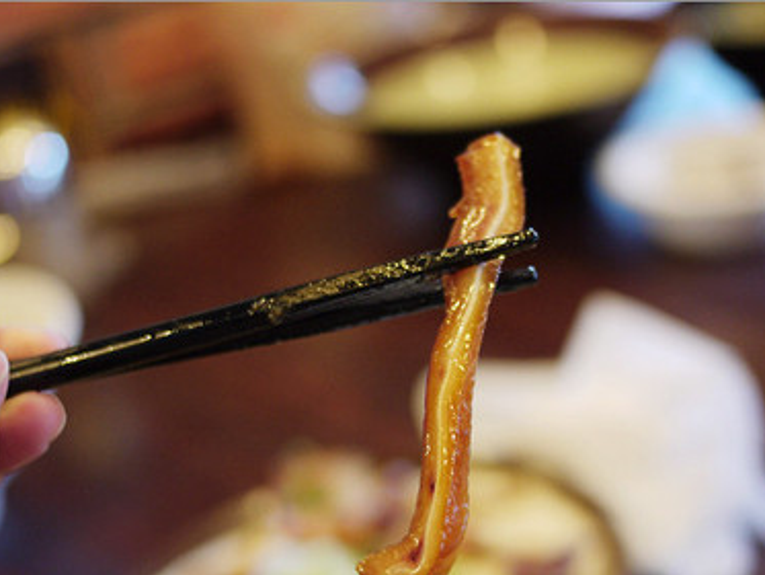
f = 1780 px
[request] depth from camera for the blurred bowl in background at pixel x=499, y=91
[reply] 102.7 cm
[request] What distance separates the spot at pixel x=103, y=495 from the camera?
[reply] 74.6 cm
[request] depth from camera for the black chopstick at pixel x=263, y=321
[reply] 42.1 cm
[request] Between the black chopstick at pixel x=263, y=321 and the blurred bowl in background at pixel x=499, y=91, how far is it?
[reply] 63.7 cm
